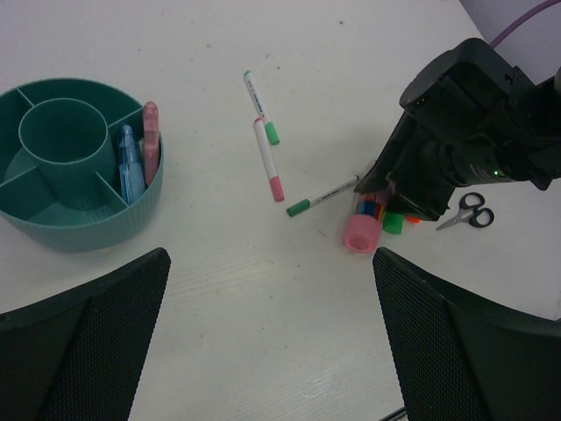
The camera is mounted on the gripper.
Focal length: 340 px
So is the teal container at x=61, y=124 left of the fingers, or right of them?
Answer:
Left.
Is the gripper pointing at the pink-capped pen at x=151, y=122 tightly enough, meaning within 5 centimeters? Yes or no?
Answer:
No.
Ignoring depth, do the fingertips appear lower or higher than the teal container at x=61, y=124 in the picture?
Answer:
Lower.
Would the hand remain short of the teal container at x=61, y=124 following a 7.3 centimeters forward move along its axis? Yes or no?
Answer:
Yes.
